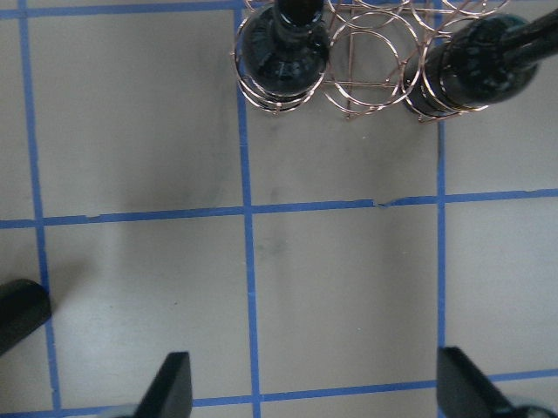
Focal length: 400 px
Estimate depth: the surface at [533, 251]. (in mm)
about 508 mm
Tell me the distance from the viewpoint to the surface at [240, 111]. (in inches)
about 18.6 in
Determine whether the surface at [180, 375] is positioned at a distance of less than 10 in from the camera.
yes
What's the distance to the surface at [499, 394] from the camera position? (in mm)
about 112 mm
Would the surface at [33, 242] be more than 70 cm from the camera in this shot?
no
